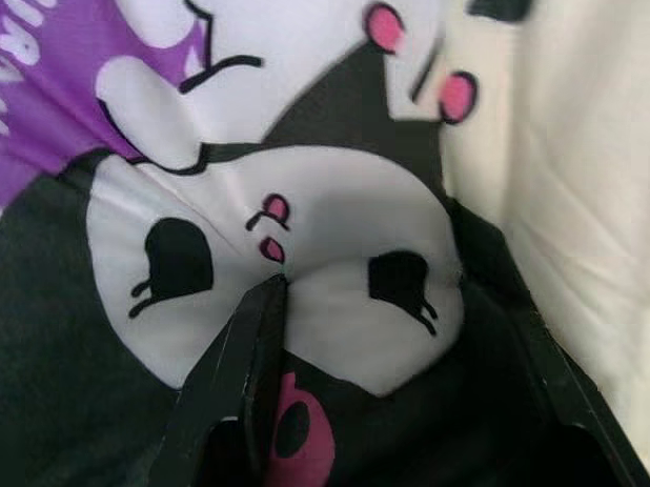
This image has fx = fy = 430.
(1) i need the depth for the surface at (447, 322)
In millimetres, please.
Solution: about 97 millimetres
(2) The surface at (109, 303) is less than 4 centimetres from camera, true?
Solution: no
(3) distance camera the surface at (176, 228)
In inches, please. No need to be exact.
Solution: about 4 inches
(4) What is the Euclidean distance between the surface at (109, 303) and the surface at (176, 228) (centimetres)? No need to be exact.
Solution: about 2 centimetres
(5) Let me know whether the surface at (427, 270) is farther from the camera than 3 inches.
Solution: yes
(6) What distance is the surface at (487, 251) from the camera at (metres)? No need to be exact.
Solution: about 0.09 metres
